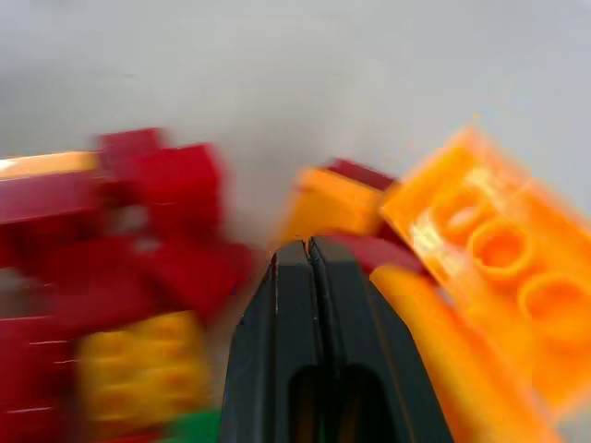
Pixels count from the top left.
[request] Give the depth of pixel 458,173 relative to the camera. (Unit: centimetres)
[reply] 11.5
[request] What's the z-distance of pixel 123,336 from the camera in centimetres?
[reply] 10.3
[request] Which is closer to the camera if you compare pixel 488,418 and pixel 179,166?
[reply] pixel 488,418
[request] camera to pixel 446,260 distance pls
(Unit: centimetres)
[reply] 10.3
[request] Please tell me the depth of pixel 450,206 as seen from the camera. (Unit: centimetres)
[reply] 11.1
